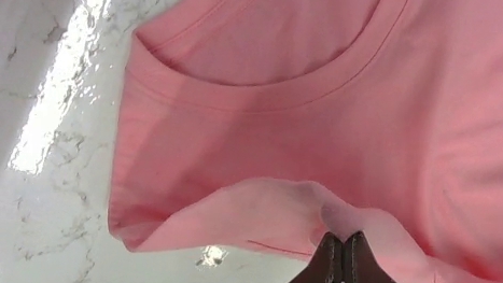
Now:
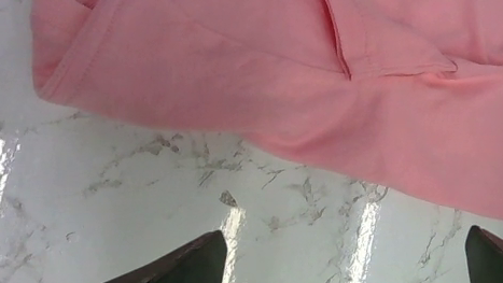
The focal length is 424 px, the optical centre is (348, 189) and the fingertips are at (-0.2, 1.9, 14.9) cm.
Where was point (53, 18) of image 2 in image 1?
[137, 75]
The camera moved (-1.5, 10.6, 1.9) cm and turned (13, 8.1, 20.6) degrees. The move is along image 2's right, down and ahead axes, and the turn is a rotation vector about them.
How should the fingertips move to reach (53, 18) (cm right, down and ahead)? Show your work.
Same point in image 1: (137, 75)
Lens distortion: small
With the camera's turn undone = (137, 75) rotated by (-13, -8.1, -20.6) degrees = (49, 264)
Parallax in y = 264 - 18 = 246 px
Pixels from centre = 264 - 189 = 75 px
Depth = (focal length * move down - pixels from centre * move ahead) / parallax = (424 * 10.6 - 75 * 1.9) / 246 = (4494.4 - 142.5) / 246 = 4351.9 / 246 = 17.7 cm
Right of the camera: about -12.5 cm
Down from the camera: about -7.2 cm
Offset = (right, down, depth) - fingertips = (-12.5, -7.2, 17.7) - (-0.2, 1.9, 14.9) = (-12.3, -9.1, 2.8) cm
Between the fingers? no
